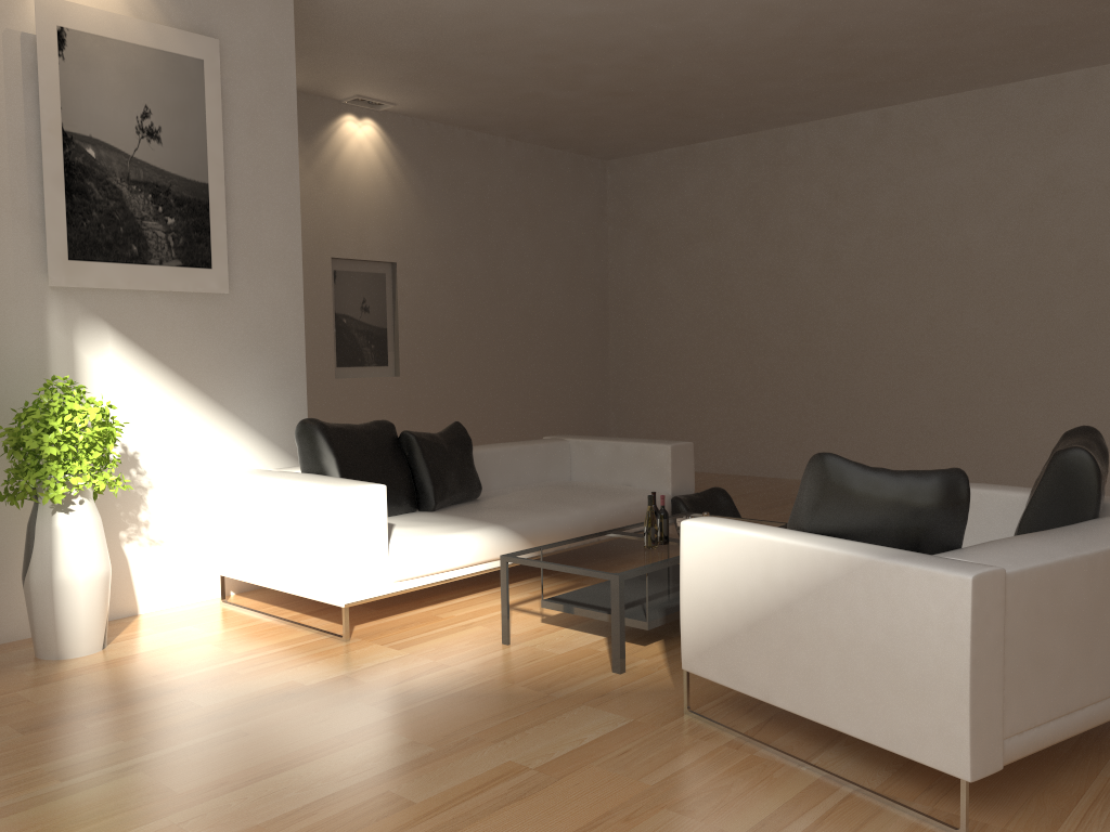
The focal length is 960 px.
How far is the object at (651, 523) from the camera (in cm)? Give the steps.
Edges: (651, 492), (651, 548)
True size ≈ 27.2 cm
Size in the image = 548 − 492 = 56 px
Depth = focal length × true size ÷ size in the image = 960 × 27.2 ÷ 56 = 466.3 cm
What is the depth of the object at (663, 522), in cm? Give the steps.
Edges: (663, 495), (663, 544)
True size ≈ 24.3 cm
Size in the image = 544 − 495 = 49 px
Depth = focal length × true size ÷ size in the image = 960 × 24.3 ÷ 49 = 476.1 cm
